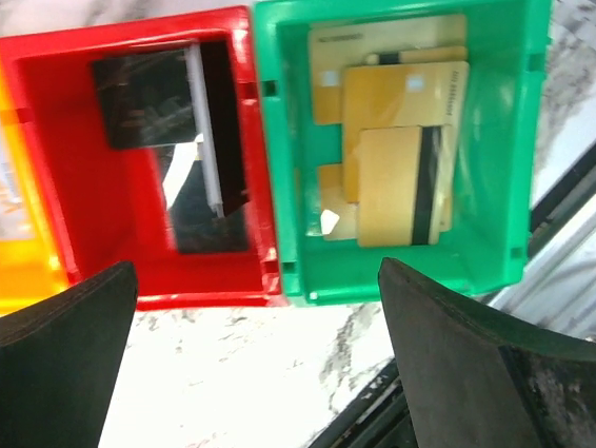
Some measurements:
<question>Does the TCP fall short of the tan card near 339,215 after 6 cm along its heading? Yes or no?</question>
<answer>yes</answer>
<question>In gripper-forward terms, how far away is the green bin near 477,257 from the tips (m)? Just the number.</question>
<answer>0.051</answer>
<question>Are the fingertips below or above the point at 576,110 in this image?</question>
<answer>below</answer>
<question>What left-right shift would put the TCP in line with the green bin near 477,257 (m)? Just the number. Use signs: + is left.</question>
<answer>-0.124</answer>
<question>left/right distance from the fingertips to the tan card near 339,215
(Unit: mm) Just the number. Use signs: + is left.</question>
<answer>-52</answer>
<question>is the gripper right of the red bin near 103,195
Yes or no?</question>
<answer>yes</answer>
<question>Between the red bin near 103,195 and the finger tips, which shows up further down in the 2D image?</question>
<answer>the finger tips</answer>
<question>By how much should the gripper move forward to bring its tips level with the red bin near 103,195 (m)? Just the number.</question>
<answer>0.094</answer>
